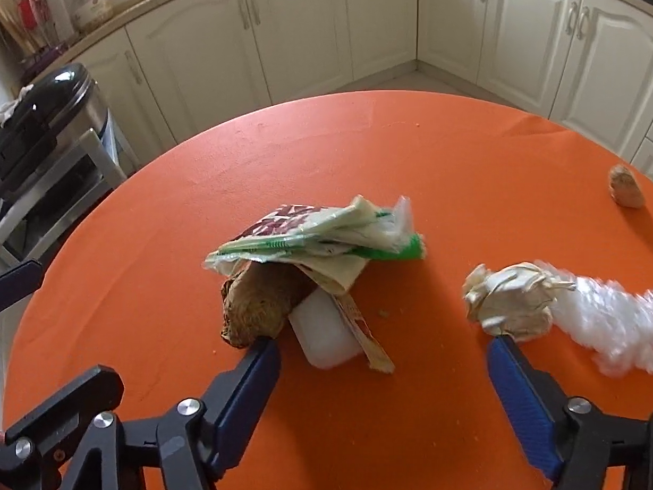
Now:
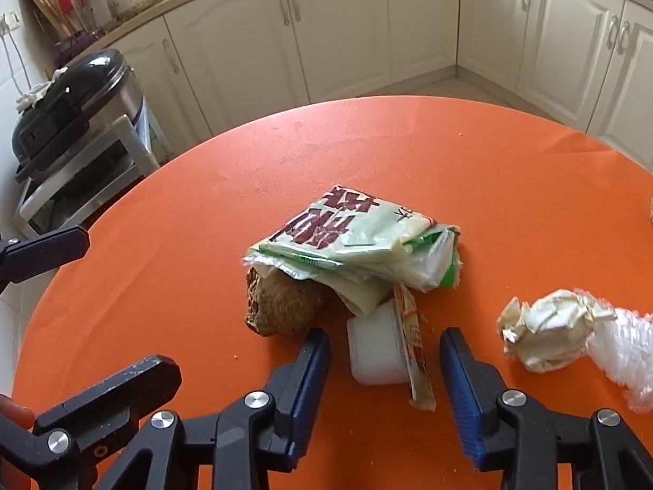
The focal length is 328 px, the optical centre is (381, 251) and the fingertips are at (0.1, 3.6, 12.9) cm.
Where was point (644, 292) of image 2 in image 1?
[606, 260]
